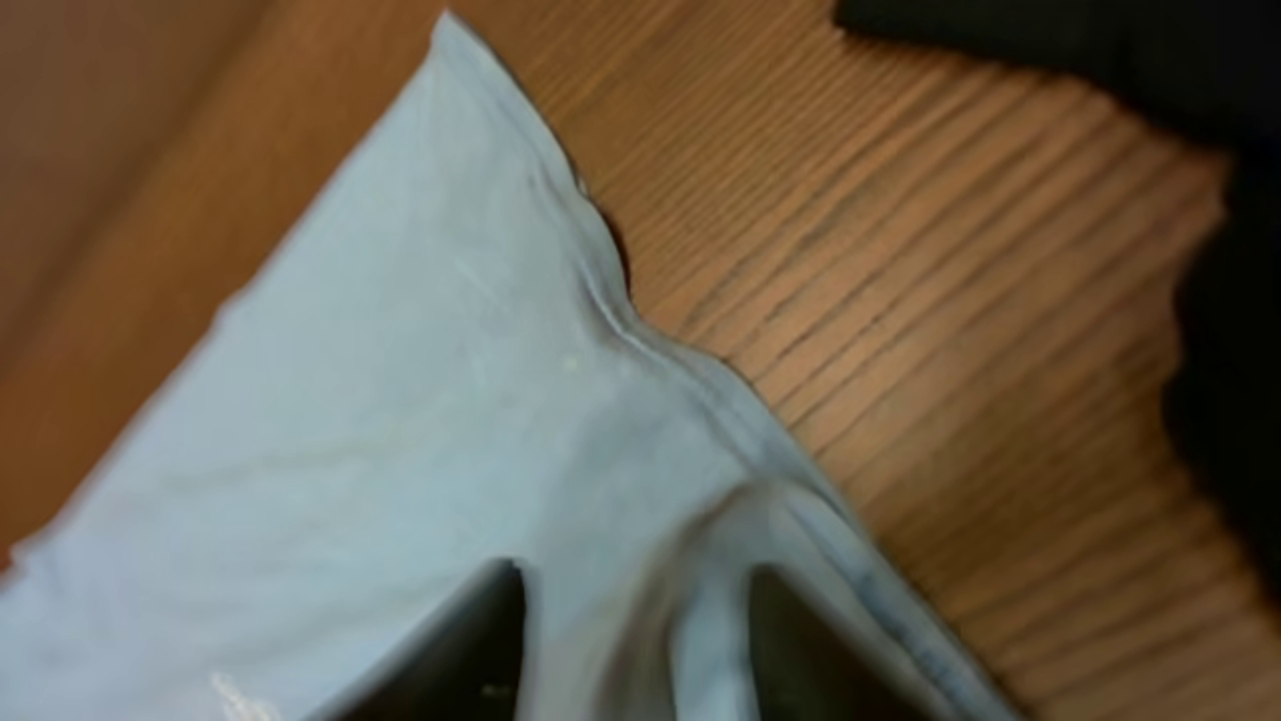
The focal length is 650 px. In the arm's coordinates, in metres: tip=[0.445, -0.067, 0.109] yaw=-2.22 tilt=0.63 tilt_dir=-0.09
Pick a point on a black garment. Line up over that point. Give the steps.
Black garment: at (1181, 53)
Spot straight below the gripper: (768, 504)
Gap right in the image ≈ 0.105 m
Gap up in the image ≈ 0.115 m
Image right, in the arm's axes = (cos(yaw), sin(yaw)) = (cos(-2.22), sin(-2.22)) = (-0.605, -0.797)
Image up, in the arm's axes = (-sin(yaw), cos(yaw)) = (0.797, -0.605)
Move = gap right * image right + gap up * image up = 0.105 * (-0.605, -0.797) + 0.115 * (0.797, -0.605) = (0.028, -0.153) m
New position = tip + move = (0.445, -0.067) + (0.028, -0.153) = (0.473, -0.220) m
Length of the move = sqrt(0.028^2 + (-0.153)^2) = 0.156 m
Already lined up (within 0.02 m)? 0.156 >= 0.02, so no
